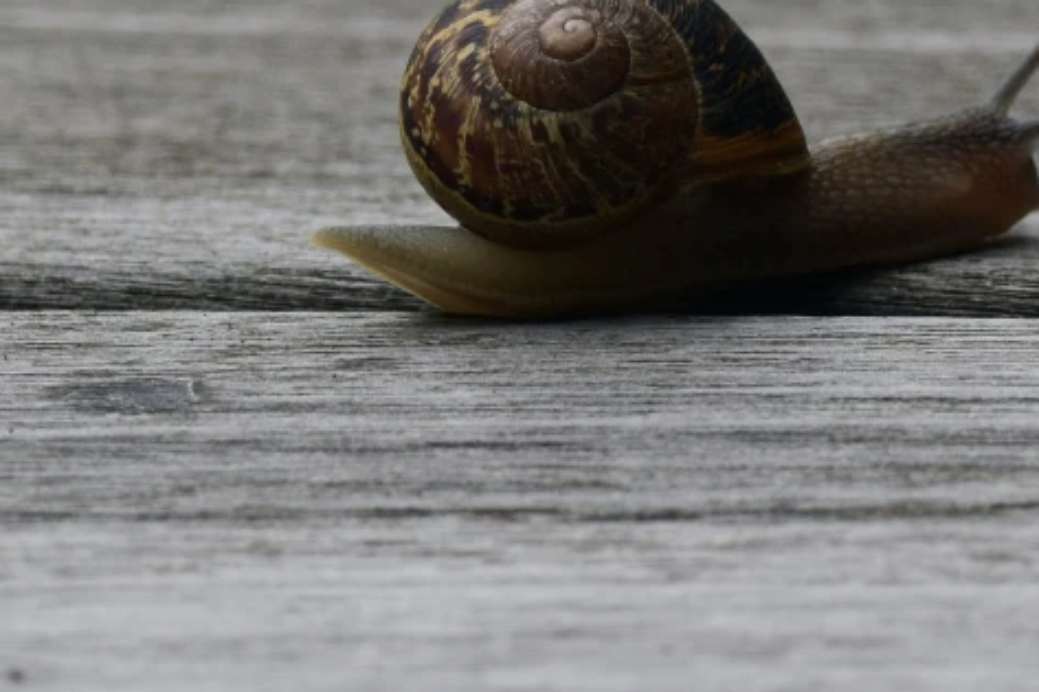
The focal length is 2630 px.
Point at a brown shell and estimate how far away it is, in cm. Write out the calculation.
Location: (585, 102)
Edges: (400, 110), (778, 88)
Apparent size = sqrt((778 - 400)**2 + (110 - 88)**2) = 379 px
True size ~ 2.8 cm
Distance = focal length * true size / apparent size = 2630 * 2.8 / 379 = 19.4 cm
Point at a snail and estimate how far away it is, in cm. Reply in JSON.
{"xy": [668, 154], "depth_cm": 19.7}
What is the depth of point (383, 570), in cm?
15.2
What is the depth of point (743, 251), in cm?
19.4
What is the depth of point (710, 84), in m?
0.198
